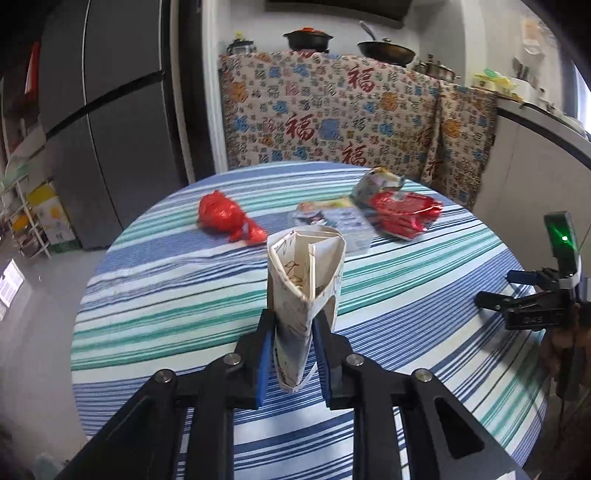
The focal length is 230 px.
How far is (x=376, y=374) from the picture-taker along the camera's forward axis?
0.07 m

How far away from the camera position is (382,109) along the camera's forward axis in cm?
75.2

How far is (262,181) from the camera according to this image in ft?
1.31

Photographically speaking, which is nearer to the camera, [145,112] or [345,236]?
[345,236]

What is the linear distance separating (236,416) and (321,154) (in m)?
0.94

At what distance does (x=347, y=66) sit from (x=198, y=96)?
1.867 ft

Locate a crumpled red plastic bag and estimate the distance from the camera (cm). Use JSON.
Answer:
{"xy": [225, 216], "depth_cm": 25.2}

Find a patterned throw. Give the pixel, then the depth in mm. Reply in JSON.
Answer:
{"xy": [332, 111], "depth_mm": 756}

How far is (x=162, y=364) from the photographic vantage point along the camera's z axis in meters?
0.14

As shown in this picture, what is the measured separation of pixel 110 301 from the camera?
0.18 m

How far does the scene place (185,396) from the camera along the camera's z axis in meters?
0.06

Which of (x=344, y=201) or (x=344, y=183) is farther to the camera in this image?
(x=344, y=183)

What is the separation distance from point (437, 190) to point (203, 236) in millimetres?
1104

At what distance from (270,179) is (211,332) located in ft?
1.03

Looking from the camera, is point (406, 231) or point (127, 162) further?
point (127, 162)

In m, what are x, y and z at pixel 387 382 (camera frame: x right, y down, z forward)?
(0.032, 0.042, 0.062)

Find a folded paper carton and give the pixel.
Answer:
(306, 273)

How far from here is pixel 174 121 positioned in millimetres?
662

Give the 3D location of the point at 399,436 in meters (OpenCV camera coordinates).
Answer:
(0.074, 0.124, 0.104)

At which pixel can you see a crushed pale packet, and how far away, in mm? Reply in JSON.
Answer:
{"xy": [376, 180], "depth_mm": 305}

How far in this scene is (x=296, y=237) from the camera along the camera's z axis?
0.13 meters
